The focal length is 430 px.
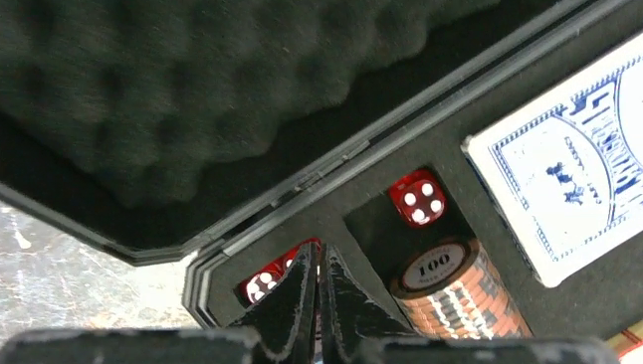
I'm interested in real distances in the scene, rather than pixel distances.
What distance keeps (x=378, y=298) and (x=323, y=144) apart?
64 mm

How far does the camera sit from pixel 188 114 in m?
0.139

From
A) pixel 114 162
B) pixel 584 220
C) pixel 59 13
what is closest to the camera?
pixel 59 13

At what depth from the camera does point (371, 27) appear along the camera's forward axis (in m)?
0.145

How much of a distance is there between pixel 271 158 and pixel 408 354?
129 mm

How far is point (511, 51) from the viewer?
15.3 cm

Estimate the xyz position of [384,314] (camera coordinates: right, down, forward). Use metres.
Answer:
(0.013, 0.027, 0.085)

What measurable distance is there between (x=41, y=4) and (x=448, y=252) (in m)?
0.151

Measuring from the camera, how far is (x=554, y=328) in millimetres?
172

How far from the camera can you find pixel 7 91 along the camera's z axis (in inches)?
4.38

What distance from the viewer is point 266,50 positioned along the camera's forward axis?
0.136m

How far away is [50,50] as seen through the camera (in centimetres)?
11.0

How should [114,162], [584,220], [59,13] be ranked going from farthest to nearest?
[584,220]
[114,162]
[59,13]

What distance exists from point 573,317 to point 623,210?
0.157 ft

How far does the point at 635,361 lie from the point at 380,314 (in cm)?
14.8

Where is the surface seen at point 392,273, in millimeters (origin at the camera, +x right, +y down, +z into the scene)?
(30, 39, 179)

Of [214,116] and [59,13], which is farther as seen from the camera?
[214,116]

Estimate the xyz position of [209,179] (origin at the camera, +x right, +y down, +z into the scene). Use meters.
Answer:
(-0.041, -0.001, 0.160)

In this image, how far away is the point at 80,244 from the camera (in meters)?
0.209

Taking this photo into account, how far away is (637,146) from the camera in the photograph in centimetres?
15.6

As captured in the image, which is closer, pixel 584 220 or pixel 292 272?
pixel 292 272

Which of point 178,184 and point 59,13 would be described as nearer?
point 59,13
